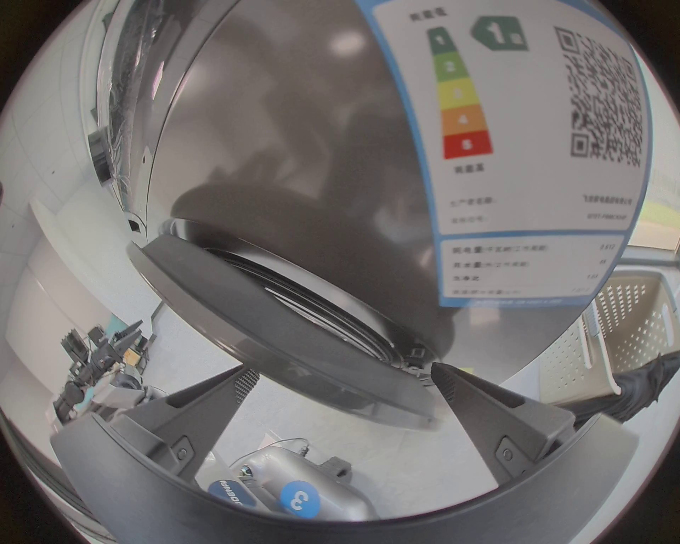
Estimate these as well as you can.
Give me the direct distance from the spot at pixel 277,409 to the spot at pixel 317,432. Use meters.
around 0.208 m
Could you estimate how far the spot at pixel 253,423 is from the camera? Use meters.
around 0.602 m
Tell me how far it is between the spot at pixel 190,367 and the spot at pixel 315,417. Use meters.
around 1.133 m
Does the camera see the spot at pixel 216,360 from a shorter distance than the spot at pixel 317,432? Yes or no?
no
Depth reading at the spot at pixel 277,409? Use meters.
around 0.616 m
